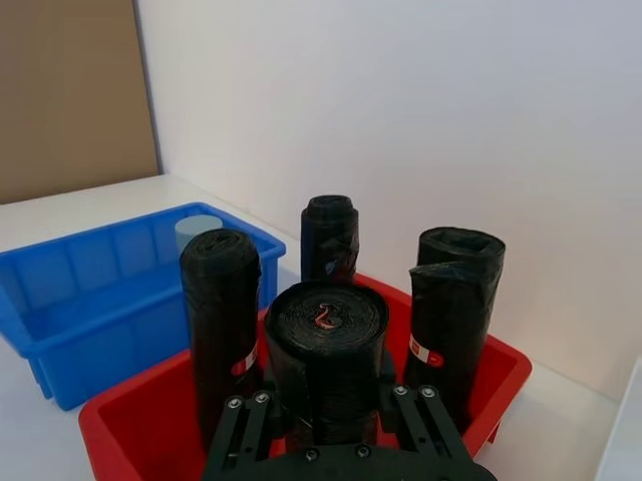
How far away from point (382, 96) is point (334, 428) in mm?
349

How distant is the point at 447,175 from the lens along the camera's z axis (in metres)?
0.383

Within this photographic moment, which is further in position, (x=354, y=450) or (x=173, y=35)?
(x=173, y=35)

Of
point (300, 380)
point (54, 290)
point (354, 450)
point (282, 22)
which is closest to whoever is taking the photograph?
point (354, 450)

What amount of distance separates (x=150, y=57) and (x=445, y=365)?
0.758 m

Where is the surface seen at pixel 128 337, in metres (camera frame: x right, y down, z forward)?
(-0.155, 0.078, 0.320)

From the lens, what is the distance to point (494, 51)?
12.64 inches

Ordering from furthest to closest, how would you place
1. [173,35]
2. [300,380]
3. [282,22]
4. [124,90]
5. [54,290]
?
1. [124,90]
2. [173,35]
3. [282,22]
4. [54,290]
5. [300,380]

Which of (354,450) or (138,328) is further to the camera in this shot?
(138,328)

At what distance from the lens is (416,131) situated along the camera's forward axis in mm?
393

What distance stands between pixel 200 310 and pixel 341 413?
0.100 meters

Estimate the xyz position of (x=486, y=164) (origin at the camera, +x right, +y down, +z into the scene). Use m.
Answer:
(0.150, -0.069, 0.354)

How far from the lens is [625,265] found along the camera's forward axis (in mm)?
299

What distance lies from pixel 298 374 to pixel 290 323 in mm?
18

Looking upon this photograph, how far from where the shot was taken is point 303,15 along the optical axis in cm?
44.9

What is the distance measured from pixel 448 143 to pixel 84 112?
2.161 feet

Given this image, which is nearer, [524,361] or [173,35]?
[524,361]

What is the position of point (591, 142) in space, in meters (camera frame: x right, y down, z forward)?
(0.203, -0.073, 0.292)

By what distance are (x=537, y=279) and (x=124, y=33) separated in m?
0.774

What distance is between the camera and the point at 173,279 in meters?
0.480

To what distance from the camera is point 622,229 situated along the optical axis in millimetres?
294

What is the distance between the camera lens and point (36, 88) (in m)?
0.650

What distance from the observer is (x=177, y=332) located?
1.162ft
